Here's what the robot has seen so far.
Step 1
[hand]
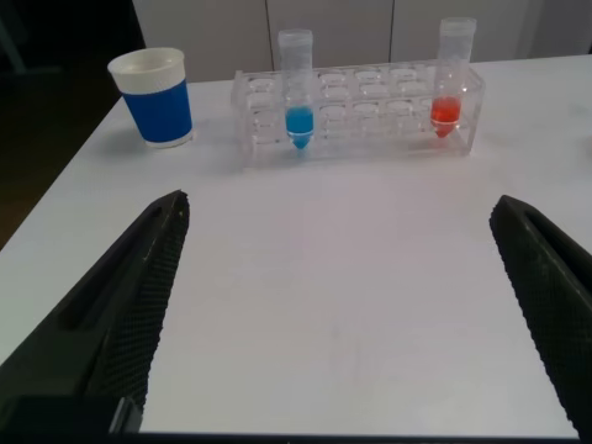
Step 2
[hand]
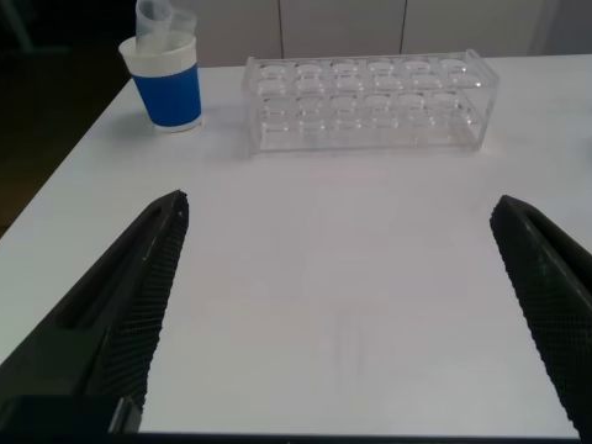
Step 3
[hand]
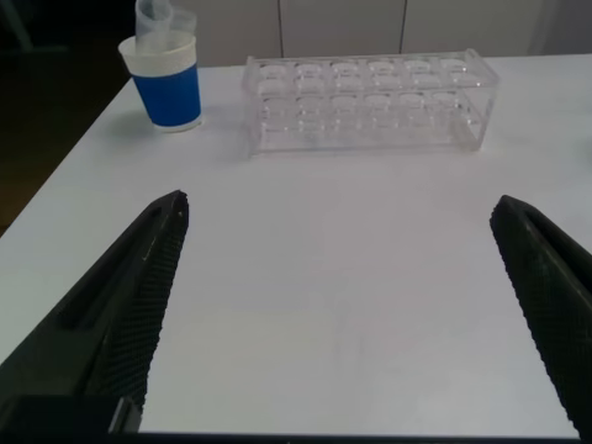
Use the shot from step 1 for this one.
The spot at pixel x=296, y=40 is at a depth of 14 inches.
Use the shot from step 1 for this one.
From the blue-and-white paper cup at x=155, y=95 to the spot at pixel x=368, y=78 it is 9 inches.
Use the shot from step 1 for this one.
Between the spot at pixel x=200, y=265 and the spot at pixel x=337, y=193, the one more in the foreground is the spot at pixel x=200, y=265.
